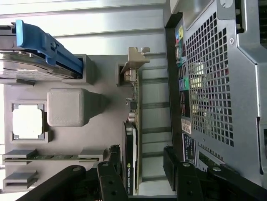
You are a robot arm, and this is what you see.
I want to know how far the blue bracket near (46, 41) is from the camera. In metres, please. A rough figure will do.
Looks like 0.12 m.
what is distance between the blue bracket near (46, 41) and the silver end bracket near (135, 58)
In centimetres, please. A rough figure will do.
Around 7 cm.
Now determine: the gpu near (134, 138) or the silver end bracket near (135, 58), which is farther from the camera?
The gpu is further.
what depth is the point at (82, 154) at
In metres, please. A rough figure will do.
The camera is 0.24 m from the point at (82, 154).
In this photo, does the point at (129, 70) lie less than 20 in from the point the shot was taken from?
Yes
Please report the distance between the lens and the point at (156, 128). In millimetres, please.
The depth is 267 mm.
